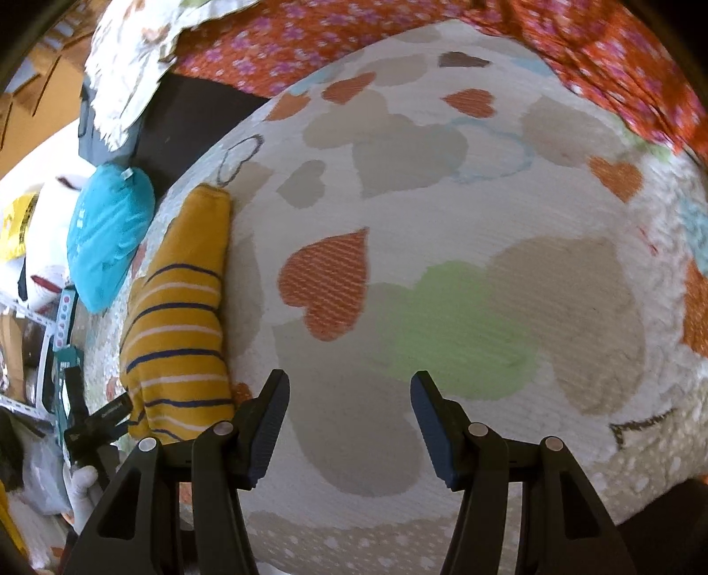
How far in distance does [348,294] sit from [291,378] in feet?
0.25

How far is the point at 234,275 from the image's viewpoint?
0.880 ft

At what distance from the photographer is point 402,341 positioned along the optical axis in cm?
17.1

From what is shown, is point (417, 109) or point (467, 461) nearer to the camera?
point (467, 461)

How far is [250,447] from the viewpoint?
69 mm

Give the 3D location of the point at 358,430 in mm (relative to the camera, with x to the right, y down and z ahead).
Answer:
(6, 81, 163)

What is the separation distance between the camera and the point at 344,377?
0.590 ft

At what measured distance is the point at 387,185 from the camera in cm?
22.1

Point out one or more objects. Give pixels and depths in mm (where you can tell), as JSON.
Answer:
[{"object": "quilt", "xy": [442, 199], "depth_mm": 194}, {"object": "orange flowered fabric", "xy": [575, 40]}]

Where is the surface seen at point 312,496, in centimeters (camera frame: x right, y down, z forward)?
(-2.7, 13.9, 16.0)

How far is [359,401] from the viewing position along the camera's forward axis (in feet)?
0.56

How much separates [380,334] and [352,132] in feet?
0.76

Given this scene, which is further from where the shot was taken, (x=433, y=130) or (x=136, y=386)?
(x=433, y=130)

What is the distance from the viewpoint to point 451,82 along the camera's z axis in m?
0.23

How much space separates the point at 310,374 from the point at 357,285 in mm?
74

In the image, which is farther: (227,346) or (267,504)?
(227,346)

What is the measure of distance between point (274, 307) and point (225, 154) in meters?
0.37

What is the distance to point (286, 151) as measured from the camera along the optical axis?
0.998 feet
